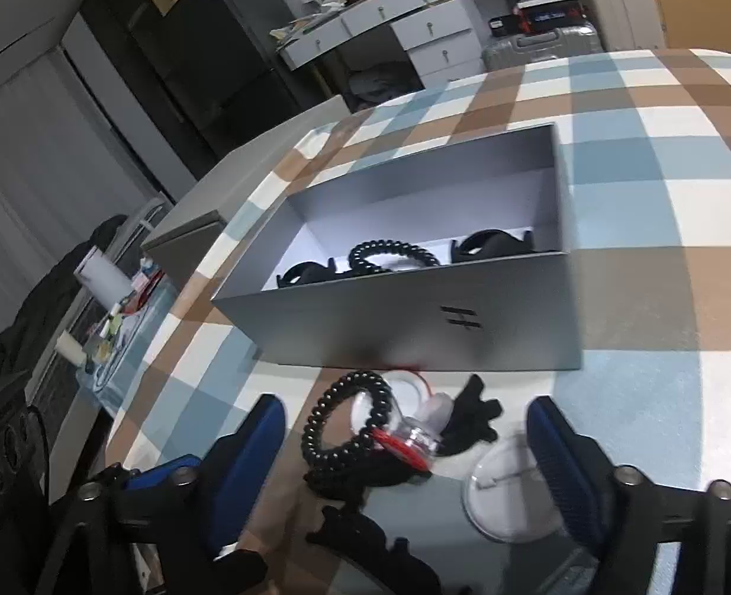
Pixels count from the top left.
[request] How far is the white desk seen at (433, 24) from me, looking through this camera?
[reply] 125.3 cm
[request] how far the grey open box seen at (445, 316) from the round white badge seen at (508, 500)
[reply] 7.2 cm
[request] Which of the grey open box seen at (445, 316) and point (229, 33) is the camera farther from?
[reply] point (229, 33)
